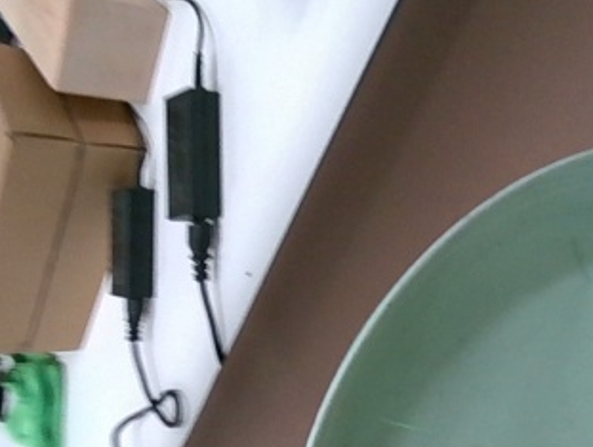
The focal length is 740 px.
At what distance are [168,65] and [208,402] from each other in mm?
299

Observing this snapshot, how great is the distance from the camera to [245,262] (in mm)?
567

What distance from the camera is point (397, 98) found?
0.44m

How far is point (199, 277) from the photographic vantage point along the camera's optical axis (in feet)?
2.00

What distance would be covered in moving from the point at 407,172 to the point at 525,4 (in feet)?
0.36

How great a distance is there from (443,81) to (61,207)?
1.387 ft

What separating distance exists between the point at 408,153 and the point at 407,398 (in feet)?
0.93

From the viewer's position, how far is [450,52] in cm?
40.5

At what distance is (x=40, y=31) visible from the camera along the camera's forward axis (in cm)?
69.1

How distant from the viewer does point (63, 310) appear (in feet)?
2.54

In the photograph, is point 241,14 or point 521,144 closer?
point 521,144

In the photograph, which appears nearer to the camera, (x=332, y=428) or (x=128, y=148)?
(x=332, y=428)

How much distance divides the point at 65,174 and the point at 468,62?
0.42 m

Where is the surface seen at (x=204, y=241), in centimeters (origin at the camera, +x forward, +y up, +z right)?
(60.5, -1.6, -7.3)

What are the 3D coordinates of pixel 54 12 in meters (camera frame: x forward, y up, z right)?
(0.664, 0.179, -0.207)

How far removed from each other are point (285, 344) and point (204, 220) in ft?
0.45

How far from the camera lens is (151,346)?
2.280 ft

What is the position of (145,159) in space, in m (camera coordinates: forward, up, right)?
(0.712, 0.058, -0.140)

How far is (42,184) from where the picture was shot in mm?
682

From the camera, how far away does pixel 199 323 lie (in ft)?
2.04

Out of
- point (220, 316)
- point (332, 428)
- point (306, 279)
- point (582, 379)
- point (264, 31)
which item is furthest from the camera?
point (220, 316)

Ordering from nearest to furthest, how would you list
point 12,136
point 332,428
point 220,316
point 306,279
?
point 332,428 → point 306,279 → point 220,316 → point 12,136
